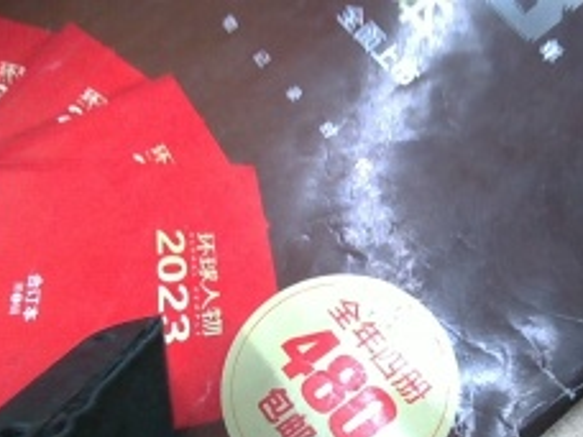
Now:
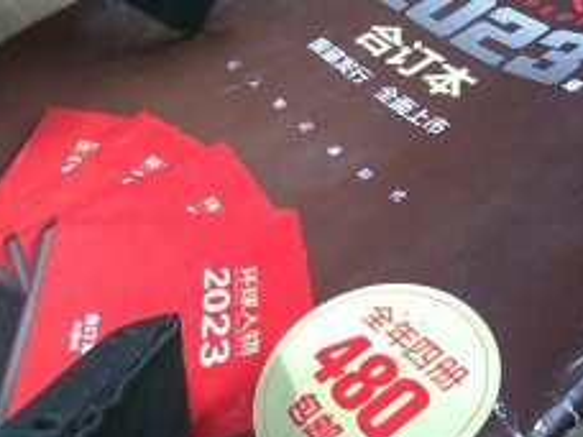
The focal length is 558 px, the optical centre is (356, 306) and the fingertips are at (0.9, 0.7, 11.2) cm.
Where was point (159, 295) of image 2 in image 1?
[109, 259]
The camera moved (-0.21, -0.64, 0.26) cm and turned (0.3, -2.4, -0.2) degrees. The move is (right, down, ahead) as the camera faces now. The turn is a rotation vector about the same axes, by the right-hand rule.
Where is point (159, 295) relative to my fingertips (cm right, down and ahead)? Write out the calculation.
Match in image 1: (109, 259)
Lens distortion: small
Without the rotation = (109, 259) rotated by (-0.3, 2.4, 0.2) degrees = (137, 262)
Shift in y = 262 - 295 = -33 px
Pixels from centre = 262 - 306 = -44 px
Depth = (focal length × move down - pixels from centre × move ahead) / shift = (558 × (-0.64) - (-44) × 0.26) / (-33) = (-357.12 - (-11.44)) / (-33) = -345.68 / (-33) = 10.5 cm
Right of the camera = (x - centre x) × depth / focal length = (159 - 356) × 10.5 / 558 = -3.7 cm
Down from the camera = (y - centre y) × depth / focal length = (295 - 306) × 10.5 / 558 = -0.2 cm
Offset = (right, down, depth) - fingertips = (-3.7, -0.2, 10.5) - (0.9, 0.7, 11.2) = (-4.6, -0.9, -0.7) cm
Between the fingers? maybe
